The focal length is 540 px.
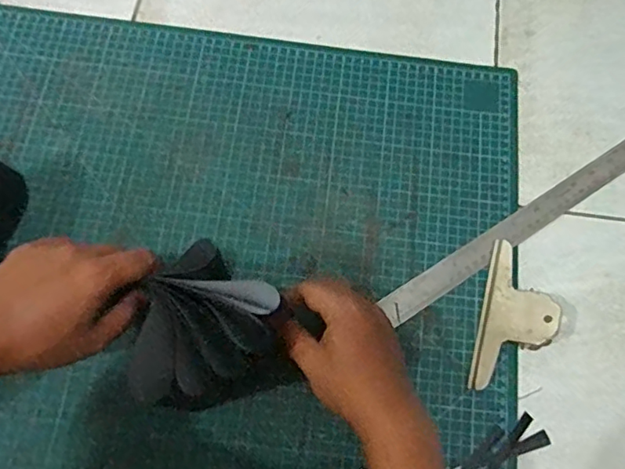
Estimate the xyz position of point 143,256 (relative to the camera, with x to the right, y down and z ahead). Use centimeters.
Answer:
(-12.2, 1.6, 39.7)

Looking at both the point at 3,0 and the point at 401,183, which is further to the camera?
the point at 3,0

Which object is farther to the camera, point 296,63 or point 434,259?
point 296,63

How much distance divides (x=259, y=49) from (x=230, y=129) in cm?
10.1

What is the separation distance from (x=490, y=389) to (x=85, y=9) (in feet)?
1.875

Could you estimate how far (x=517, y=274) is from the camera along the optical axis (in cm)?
50.7

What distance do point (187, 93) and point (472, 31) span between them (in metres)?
0.319

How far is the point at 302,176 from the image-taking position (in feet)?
1.784

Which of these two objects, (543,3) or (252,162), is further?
(543,3)

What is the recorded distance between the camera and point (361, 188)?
54.0cm

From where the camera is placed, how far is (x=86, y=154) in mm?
551

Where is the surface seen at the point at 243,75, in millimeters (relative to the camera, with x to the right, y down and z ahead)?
(-73, -168, 577)

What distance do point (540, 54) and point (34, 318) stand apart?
55.1cm

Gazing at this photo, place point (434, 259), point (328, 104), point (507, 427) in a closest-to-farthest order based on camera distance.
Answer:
point (507, 427) < point (434, 259) < point (328, 104)

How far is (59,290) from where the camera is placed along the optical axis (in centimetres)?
37.1

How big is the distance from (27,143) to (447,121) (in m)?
0.428

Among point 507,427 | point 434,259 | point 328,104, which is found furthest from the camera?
point 328,104

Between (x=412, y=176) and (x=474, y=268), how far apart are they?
110 millimetres

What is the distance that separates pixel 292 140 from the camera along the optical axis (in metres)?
0.556

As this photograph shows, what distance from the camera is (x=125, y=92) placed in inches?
22.46

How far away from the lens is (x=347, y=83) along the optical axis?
576mm

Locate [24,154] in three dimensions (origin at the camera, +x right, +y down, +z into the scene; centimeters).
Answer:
(-28.6, -7.9, 55.1)

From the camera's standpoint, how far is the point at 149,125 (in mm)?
560
